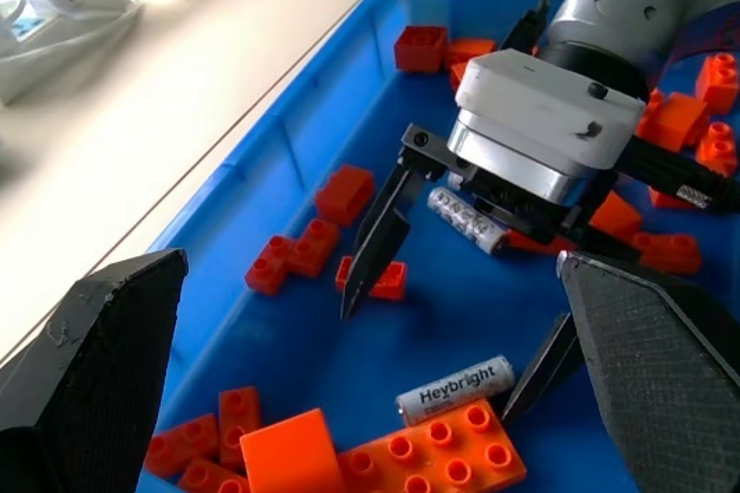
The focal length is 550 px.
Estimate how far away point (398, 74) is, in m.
0.38
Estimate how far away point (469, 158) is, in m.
0.18
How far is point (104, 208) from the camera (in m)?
0.35
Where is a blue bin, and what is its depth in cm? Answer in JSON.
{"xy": [473, 308], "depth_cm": 24.2}
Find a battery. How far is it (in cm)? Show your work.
Position in the image: (492, 377)
Edges: (399, 411), (511, 370)
Size in the image = sqrt((511 - 399)^2 + (411 - 370)^2) = 119 px
Actual size: about 4.5 cm
Depth = focal length * actual size / size in the image = 550 * 4.5 / 119 = 20.8 cm
